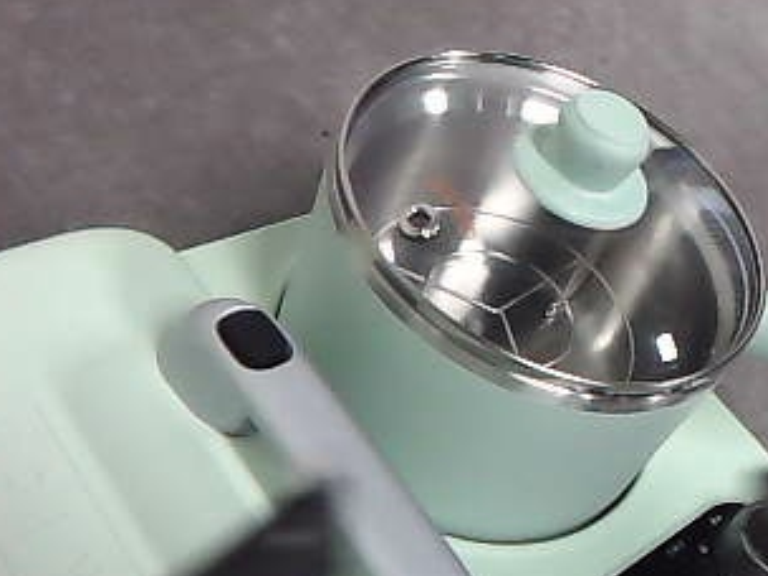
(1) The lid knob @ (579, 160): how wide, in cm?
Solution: roughly 4 centimetres
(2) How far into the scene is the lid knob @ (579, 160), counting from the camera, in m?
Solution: roughly 0.37 metres
